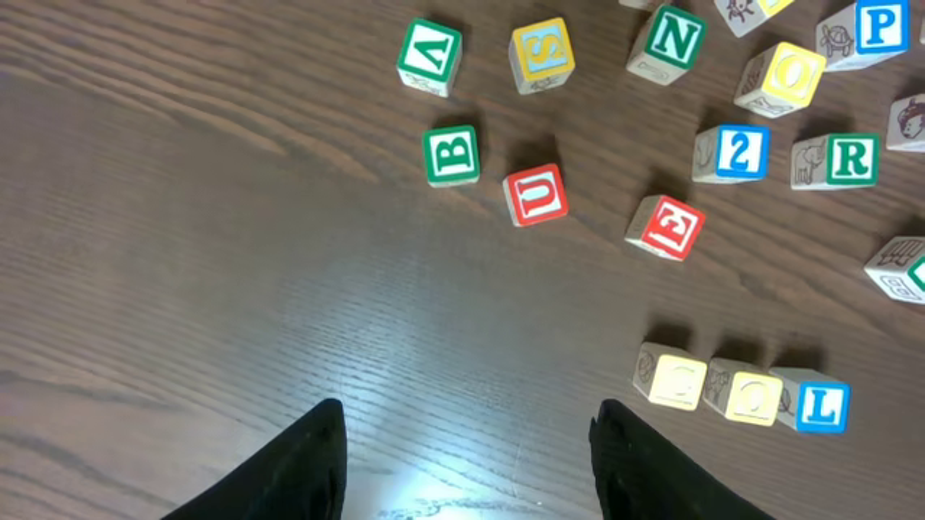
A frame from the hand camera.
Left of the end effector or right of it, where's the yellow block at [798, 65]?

To bring the tool in line with the yellow block at [798, 65], nudge it right.

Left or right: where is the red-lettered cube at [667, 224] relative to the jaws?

In this image, the red-lettered cube at [667, 224] sits on the gripper's right.

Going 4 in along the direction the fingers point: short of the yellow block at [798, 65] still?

Yes

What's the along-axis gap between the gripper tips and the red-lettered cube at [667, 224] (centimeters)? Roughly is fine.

The forward offset of the red-lettered cube at [667, 224] from the gripper's fingertips along the gripper's axis is 18 cm.

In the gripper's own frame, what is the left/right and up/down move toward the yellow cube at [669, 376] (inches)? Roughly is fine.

The alignment correction needed for the yellow cube at [669, 376] in the gripper frame is 5 in right and 4 in down.

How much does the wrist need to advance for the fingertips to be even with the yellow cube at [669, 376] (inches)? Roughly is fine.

To be level with the yellow cube at [669, 376], the gripper must still advance 6 in.

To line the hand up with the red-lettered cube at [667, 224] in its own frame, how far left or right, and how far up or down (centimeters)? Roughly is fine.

The alignment correction needed for the red-lettered cube at [667, 224] in the gripper frame is 12 cm right and 3 cm down.

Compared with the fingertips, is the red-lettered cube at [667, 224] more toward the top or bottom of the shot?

The red-lettered cube at [667, 224] is nearer the top of the shot than the fingertips.

